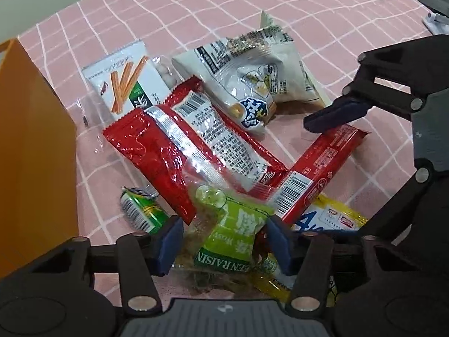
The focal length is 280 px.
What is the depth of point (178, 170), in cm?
18.4
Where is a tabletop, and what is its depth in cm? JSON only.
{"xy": [298, 5], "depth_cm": 32.2}
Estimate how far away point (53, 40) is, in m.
0.319
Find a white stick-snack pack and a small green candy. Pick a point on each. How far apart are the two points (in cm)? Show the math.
White stick-snack pack: at (126, 82), depth ~ 22.3 cm
Small green candy: at (141, 210), depth ~ 18.1 cm
Gap in the image plane ~ 10.4 cm
Depth gap = 22.3 - 18.1 = 4.2 cm
Distance = sqrt(gap in the image plane**2 + depth gap**2) = sqrt(10.4**2 + 4.2**2) = 11.2 cm
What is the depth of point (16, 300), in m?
0.049
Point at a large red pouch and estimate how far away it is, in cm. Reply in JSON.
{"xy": [185, 146], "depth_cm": 18.8}
